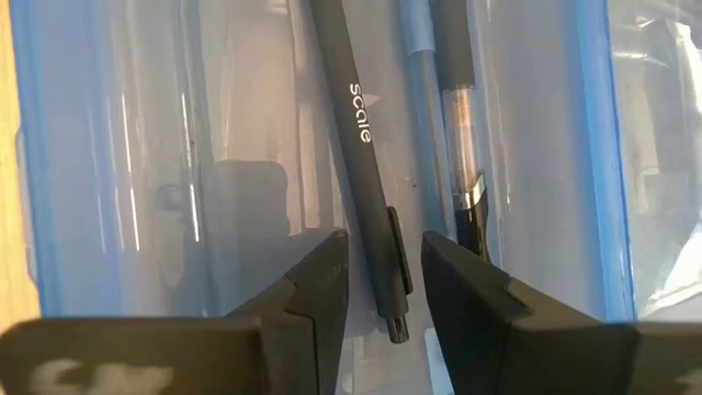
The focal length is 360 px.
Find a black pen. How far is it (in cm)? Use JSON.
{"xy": [459, 56], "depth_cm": 12.6}
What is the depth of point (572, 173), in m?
0.145
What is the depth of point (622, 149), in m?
0.152
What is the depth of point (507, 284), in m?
0.072
